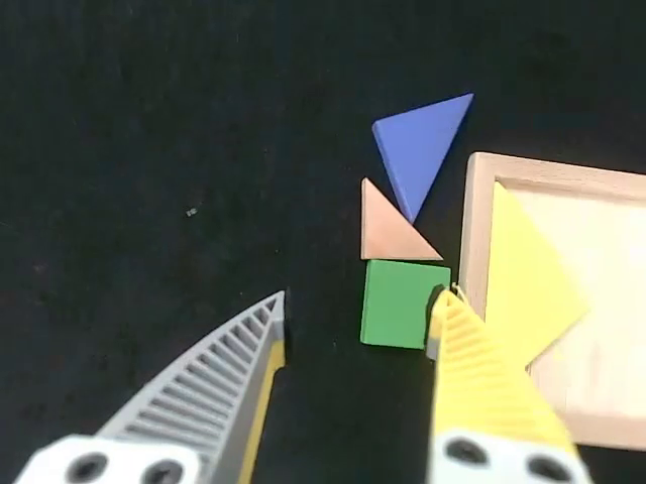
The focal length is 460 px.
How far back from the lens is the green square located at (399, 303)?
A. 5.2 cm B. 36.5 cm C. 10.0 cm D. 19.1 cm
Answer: D.
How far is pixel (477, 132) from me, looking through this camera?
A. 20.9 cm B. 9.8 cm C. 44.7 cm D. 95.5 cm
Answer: A.
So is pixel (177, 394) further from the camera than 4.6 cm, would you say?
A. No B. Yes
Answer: B.
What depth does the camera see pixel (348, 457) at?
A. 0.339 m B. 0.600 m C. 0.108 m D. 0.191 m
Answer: D.
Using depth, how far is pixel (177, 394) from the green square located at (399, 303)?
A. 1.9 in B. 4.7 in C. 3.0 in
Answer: B.
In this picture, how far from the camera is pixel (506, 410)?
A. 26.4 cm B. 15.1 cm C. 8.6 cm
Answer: C.
